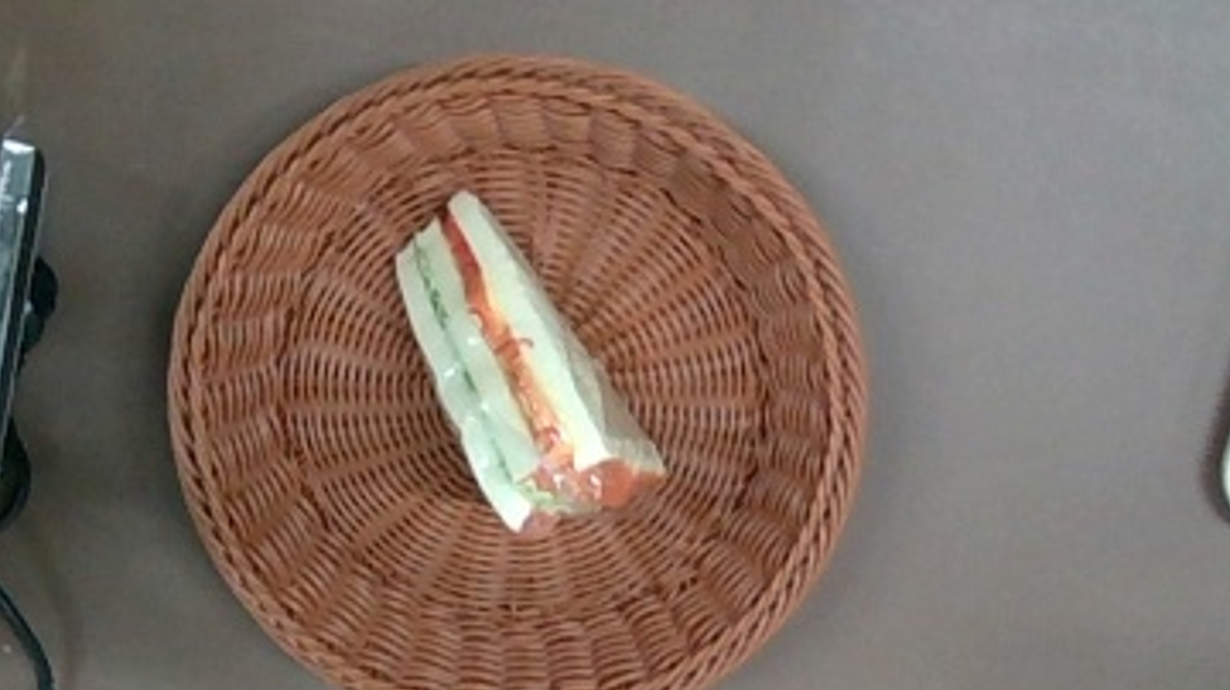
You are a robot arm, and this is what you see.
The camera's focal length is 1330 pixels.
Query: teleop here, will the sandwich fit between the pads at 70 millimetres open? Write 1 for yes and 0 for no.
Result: 1
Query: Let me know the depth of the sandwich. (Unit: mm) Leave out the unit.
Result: 488
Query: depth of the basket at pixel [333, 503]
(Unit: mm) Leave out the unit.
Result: 609
